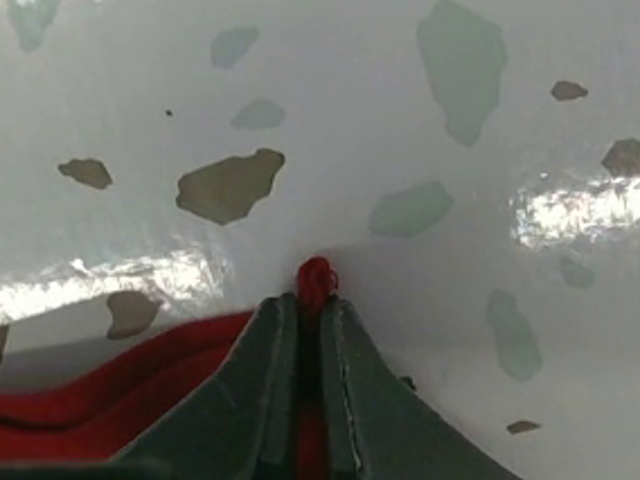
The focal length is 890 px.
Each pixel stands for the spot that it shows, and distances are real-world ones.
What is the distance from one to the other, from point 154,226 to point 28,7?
4.0 centimetres

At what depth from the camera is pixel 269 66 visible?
5.41 inches

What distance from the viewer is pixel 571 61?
0.133 meters

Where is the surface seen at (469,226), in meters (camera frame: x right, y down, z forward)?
(0.024, -0.002, 0.145)

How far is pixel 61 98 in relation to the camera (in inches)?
5.60

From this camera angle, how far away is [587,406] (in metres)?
0.156

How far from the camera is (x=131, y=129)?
0.470 feet

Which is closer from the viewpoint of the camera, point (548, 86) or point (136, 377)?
point (548, 86)

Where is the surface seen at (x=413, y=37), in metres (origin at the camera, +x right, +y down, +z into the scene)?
(0.014, -0.031, 0.134)

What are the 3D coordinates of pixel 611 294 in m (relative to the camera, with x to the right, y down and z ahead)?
(0.048, 0.009, 0.148)

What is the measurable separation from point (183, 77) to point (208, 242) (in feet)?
0.093

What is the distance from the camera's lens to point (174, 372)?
158 millimetres

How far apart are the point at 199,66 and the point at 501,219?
0.178 feet

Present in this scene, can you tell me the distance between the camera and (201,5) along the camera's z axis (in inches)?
5.30

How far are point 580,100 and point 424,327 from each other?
0.046 metres

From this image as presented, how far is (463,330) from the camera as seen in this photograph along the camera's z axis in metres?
0.153

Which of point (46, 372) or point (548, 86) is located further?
point (46, 372)

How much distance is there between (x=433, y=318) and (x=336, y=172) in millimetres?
31

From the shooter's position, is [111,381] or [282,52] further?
[111,381]

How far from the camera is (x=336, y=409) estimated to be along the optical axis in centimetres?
9.9
